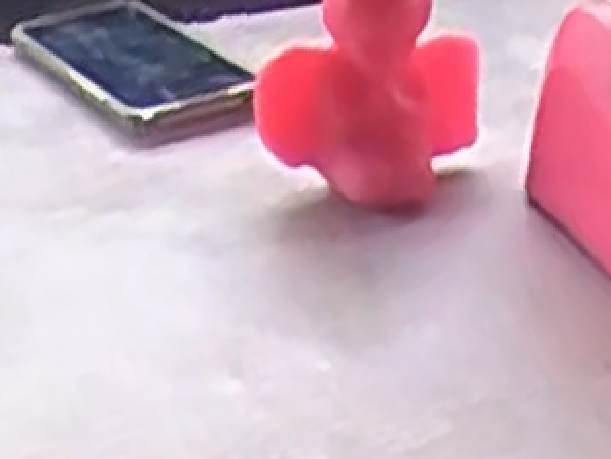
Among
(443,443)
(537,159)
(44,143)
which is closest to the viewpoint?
(443,443)

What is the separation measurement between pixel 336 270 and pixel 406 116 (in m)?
0.085

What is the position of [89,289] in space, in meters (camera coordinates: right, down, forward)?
(-0.086, 0.024, 0.601)

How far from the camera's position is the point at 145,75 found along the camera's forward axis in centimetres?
78.3

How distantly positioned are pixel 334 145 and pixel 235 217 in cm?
5.4

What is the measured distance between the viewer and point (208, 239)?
2.124 ft

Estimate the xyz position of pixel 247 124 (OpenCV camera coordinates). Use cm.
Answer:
(-2.8, -5.1, 72.5)

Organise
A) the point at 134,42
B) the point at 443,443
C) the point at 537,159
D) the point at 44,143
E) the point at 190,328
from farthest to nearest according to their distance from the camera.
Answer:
the point at 134,42 > the point at 44,143 > the point at 537,159 > the point at 190,328 > the point at 443,443

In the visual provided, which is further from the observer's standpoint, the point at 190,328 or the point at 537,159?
the point at 537,159

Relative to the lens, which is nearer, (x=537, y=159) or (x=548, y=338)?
(x=548, y=338)

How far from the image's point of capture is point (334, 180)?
2.186 feet

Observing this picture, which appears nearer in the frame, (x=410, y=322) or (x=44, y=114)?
(x=410, y=322)

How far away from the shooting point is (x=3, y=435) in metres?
0.513

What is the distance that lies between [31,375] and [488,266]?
19.7 cm

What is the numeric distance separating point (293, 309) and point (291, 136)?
4.76 inches

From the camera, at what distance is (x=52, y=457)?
504 mm

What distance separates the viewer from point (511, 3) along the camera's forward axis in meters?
0.951

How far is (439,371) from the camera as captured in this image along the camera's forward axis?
0.547 metres

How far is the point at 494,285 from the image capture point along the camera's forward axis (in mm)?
612

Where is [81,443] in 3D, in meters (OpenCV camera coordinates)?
(-0.076, 0.072, 0.511)

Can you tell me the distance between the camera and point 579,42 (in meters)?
0.616

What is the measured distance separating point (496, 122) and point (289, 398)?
24.4 cm

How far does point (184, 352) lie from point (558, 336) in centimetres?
14.2
